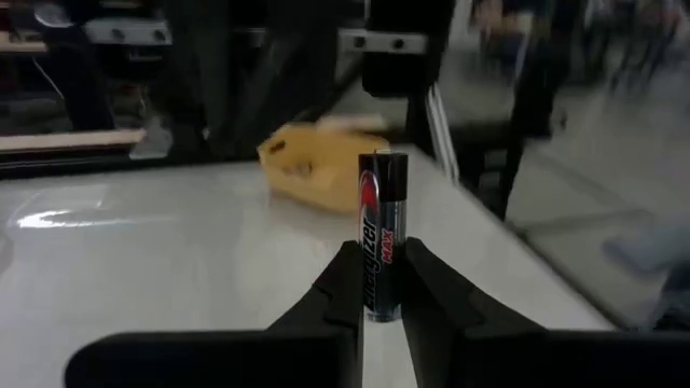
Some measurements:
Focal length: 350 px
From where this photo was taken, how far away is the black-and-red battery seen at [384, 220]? 9.4 cm.
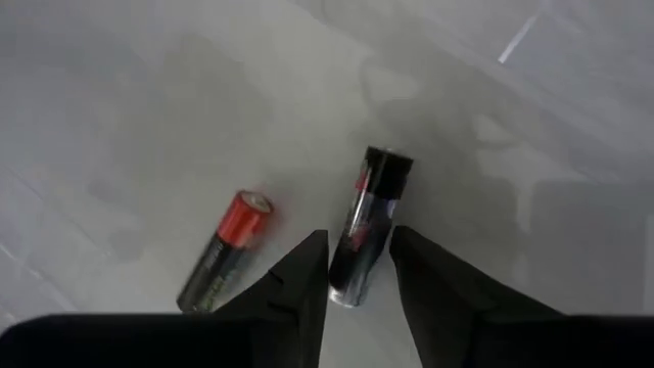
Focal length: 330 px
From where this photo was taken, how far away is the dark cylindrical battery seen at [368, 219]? 9.2 cm.
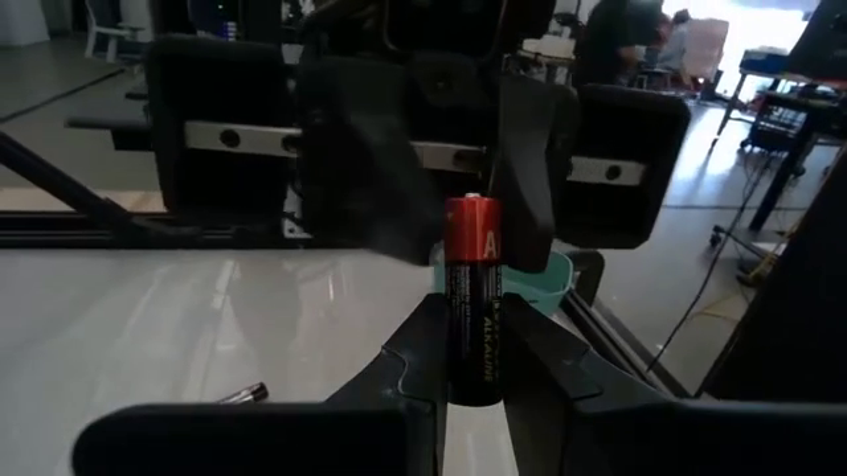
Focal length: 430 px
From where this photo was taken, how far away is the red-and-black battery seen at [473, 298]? 9.1 cm.
